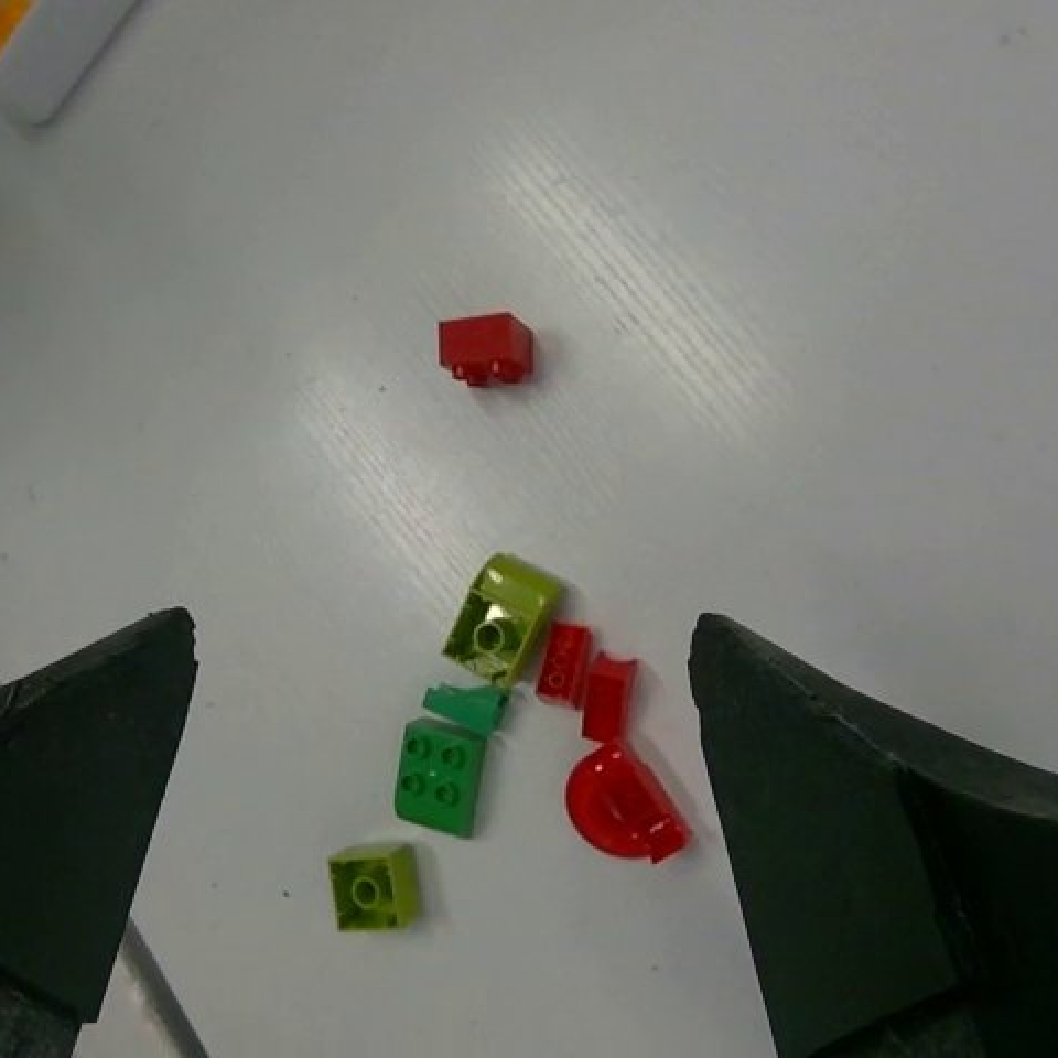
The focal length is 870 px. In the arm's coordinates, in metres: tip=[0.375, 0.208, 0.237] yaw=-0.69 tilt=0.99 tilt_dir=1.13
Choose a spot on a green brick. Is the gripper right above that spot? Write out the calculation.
Green brick: at (371, 876)
Where the gripper would land: (652, 606)
Offset right in the picture ≈ -0.120 m
Offset up in the picture ≈ -0.117 m
Picture right, in the arm's axes = (cos(yaw), sin(yaw)) = (cos(-0.69), sin(-0.69)) = (0.771, -0.637)
Picture up, in the arm's axes = (-sin(yaw), cos(yaw)) = (0.637, 0.771)
Move = offset right × picture right + offset up × picture up = -0.120 × (0.771, -0.637) + (-0.117) × (0.637, 0.771) = (-0.167, -0.014) m
Goal = tip + move = (0.375, 0.208) + (-0.167, -0.014) = (0.208, 0.194) m
Length of the move = √((-0.167)² + (-0.014)²) = 0.168 m
Lined up (within 0.02 m)? 0.168 ≥ 0.02, so no
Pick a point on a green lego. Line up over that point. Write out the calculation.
Green lego: at (439, 770)
Where the gripper would land: (652, 606)
Offset right in the picture ≈ -0.088 m
Offset up in the picture ≈ -0.070 m
Picture right, in the arm's axes = (cos(yaw), sin(yaw)) = (cos(-0.69), sin(-0.69)) = (0.771, -0.637)
Picture up, in the arm's axes = (-sin(yaw), cos(yaw)) = (0.637, 0.771)
Move = offset right × picture right + offset up × picture up = -0.088 × (0.771, -0.637) + (-0.070) × (0.637, 0.771) = (-0.112, 0.002) m
Goal = tip + move = (0.375, 0.208) + (-0.112, 0.002) = (0.263, 0.210) m
Length of the move = √((-0.112)² + 0.002²) = 0.112 m
Lined up already (within 0.02 m)? 0.112 ≥ 0.02, so no
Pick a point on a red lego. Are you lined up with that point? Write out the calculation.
Red lego: at (483, 351)
Where the gripper would land: (652, 606)
Offset right in the picture ≈ -0.062 m
Offset up in the picture ≈ 0.103 m
Picture right, in the arm's axes = (cos(yaw), sin(yaw)) = (cos(-0.69), sin(-0.69)) = (0.771, -0.637)
Picture up, in the arm's axes = (-sin(yaw), cos(yaw)) = (0.637, 0.771)
Move = offset right × picture right + offset up × picture up = -0.062 × (0.771, -0.637) + 0.103 × (0.637, 0.771) = (0.018, 0.119) m
Goal = tip + move = (0.375, 0.208) + (0.018, 0.119) = (0.393, 0.327) m
Length of the move = √(0.018² + 0.119²) = 0.120 m
Lined up (within 0.02 m)? 0.120 ≥ 0.02, so no
